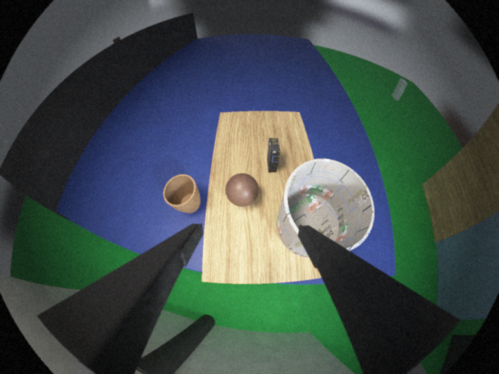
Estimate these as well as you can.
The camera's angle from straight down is 28 degrees.
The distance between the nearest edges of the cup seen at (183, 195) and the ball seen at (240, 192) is 5.3 cm.
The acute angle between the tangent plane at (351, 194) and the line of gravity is 2 degrees.
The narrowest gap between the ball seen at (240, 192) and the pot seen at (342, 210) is 4.8 cm.
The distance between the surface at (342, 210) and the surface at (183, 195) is 34.3 cm.
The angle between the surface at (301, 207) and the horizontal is 0 degrees.
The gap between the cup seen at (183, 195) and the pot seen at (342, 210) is 15.4 cm.
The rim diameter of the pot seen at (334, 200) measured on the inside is 14.0 cm.
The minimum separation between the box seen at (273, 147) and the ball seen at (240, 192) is 5.0 cm.
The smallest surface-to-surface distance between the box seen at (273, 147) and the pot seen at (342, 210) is 6.7 cm.
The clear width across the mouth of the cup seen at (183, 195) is 6.2 cm.
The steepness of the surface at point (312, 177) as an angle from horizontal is 88 degrees.
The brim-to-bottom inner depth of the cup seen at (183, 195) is 6.3 cm.
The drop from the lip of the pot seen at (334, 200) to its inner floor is 11.4 cm.
